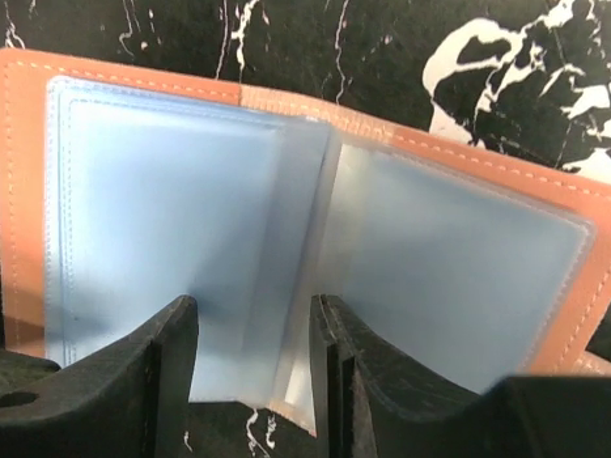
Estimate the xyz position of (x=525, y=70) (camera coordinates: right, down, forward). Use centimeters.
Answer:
(4.8, -3.5, 11.6)

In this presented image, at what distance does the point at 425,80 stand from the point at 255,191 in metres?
0.05

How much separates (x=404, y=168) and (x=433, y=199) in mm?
10

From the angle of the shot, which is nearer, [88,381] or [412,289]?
[88,381]

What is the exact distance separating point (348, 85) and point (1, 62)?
3.27 inches

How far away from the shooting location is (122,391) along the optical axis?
0.08 m

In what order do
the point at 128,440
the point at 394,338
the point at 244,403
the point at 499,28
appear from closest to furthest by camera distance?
the point at 128,440 < the point at 499,28 < the point at 394,338 < the point at 244,403

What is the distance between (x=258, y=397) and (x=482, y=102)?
0.373 ft

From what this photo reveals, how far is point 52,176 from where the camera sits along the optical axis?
0.424 ft

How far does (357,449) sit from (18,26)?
170mm

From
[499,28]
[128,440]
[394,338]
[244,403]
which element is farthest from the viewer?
[244,403]

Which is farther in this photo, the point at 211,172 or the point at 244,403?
the point at 244,403

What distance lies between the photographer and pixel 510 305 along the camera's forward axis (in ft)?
0.41

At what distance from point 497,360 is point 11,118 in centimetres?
13.4

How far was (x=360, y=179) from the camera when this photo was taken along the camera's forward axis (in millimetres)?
133

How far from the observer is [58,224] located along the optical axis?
0.14m

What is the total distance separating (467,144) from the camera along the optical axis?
0.12m

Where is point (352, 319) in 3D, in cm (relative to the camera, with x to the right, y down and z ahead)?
(1.1, 2.2, 12.3)

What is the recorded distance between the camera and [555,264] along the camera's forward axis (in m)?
0.12

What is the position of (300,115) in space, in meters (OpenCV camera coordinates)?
(-0.001, -0.029, 0.132)

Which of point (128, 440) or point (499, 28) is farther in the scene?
point (499, 28)

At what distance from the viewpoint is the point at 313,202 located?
14.0 cm

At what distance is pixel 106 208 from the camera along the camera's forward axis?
0.440 feet
